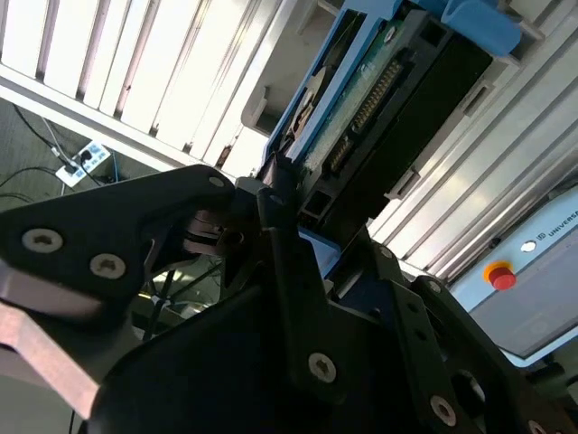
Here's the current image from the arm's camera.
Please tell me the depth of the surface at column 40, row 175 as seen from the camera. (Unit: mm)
1347 mm, roughly.
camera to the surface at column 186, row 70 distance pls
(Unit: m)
Depth: 0.362 m.
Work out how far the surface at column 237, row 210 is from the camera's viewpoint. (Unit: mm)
Somewhere near 111 mm.
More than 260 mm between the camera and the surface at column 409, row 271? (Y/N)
Y
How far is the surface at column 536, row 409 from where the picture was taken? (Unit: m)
Close to 0.085 m.
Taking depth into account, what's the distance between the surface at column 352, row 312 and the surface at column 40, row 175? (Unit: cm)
roughly 158.6 cm
